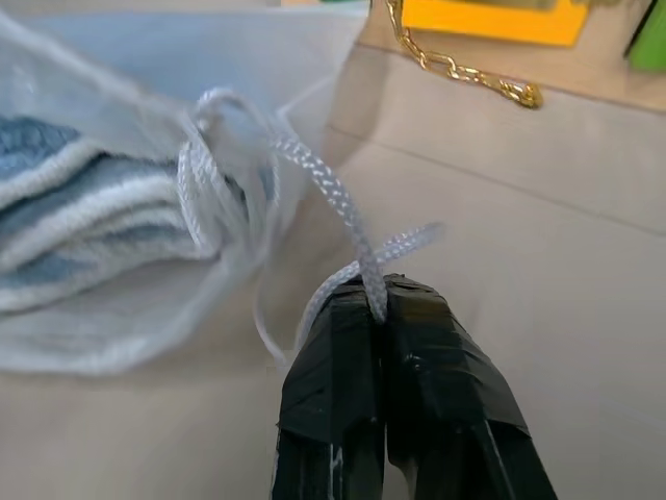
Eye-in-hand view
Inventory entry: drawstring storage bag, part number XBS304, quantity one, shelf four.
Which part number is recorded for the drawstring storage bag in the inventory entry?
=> XBS304.
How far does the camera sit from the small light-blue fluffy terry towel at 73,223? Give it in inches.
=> 4.3 inches
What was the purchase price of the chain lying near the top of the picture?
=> The photo cannot show that.
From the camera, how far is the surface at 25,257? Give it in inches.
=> 4.4 inches
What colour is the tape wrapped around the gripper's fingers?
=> Black.
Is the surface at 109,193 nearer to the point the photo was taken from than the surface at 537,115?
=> yes
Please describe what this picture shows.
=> A gripper with taped fingers holds a braided cord attached to a translucent bag containing blue and white fabric, with a metallic chain and some colourful objects in the background.
